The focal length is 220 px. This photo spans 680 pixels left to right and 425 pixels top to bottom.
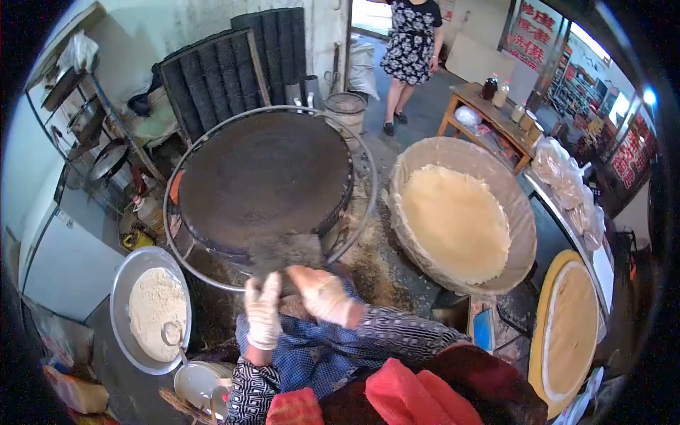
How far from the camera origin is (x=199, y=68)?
2.793 feet

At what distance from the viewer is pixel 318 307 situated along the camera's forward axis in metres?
0.393

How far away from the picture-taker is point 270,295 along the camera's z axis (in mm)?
349

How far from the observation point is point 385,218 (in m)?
1.212

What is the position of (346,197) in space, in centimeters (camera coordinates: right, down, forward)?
(4.0, -3.9, 65.4)

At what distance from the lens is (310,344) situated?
1.642 ft

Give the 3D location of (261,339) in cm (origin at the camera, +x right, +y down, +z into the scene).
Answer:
(-12.2, 21.8, 30.8)

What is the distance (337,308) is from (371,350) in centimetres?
14.7

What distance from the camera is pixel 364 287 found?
1.017m

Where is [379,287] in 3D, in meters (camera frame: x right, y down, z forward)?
(0.227, 0.382, 1.015)

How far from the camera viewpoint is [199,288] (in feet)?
3.089

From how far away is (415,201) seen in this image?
1.031 meters

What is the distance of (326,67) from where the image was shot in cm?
126.7

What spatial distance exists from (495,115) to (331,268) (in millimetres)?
1180

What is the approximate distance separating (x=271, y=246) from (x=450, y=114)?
1.112 meters
